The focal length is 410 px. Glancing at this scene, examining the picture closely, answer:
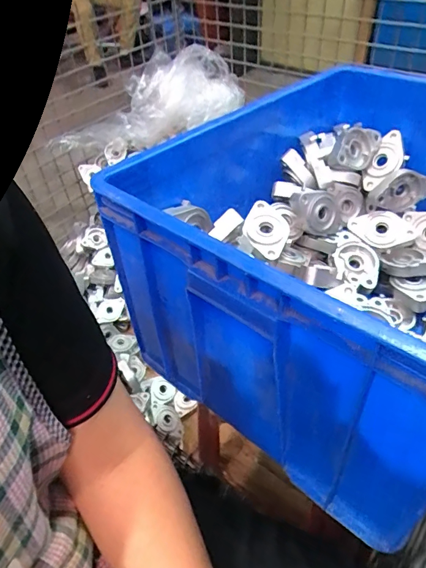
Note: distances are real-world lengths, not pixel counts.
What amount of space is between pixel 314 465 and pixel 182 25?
130.0cm

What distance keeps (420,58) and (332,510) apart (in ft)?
3.300

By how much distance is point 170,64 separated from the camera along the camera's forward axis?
1.212 meters

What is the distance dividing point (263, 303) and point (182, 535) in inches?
8.05

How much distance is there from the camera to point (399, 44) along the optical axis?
3.115ft

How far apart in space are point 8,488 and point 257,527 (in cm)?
29.4

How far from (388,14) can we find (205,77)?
0.503 meters

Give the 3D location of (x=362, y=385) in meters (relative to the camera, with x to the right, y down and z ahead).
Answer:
(0.110, 0.075, 0.305)

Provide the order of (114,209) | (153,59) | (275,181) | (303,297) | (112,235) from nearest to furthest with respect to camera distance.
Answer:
1. (303,297)
2. (114,209)
3. (112,235)
4. (275,181)
5. (153,59)

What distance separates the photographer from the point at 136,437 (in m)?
0.347

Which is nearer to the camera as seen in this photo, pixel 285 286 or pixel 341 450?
pixel 285 286

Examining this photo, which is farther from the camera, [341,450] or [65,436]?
[341,450]

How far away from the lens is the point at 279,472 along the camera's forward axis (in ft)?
3.054

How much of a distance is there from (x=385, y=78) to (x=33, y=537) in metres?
0.731

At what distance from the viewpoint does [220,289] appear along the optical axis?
0.344 meters

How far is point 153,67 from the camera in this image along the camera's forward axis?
122.7cm

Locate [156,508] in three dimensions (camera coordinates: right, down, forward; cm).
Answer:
(-4.6, 18.2, 33.6)

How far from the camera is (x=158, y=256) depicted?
0.412 meters

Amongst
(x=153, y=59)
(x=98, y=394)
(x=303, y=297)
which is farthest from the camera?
(x=153, y=59)

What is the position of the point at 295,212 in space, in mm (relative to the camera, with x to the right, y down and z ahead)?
(124, -107, 620)

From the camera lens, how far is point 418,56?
0.975 m

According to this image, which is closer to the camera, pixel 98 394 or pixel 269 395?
pixel 98 394

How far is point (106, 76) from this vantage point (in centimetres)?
124.9
